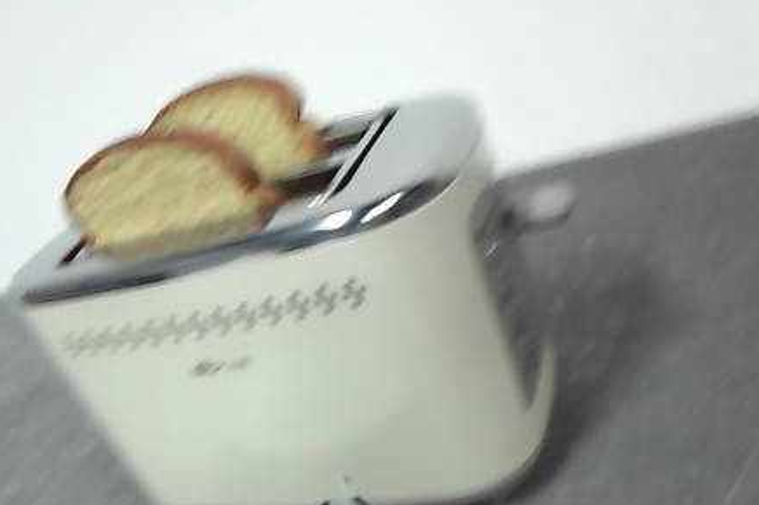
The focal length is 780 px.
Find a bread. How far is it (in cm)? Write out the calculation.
Pixel: (251, 112)
Opposite edges: (181, 95), (326, 151)
Apparent size = √((326 − 181)² + (151 − 95)²) = 155 px
True size ≈ 8.4 cm
Distance from the camera = focal length × true size ÷ apparent size = 780 × 8.4 ÷ 155 = 42.3 cm
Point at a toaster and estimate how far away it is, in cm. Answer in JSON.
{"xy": [359, 338], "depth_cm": 34.2}
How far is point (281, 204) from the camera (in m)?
0.346
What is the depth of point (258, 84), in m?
0.401
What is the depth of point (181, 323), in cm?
36.3
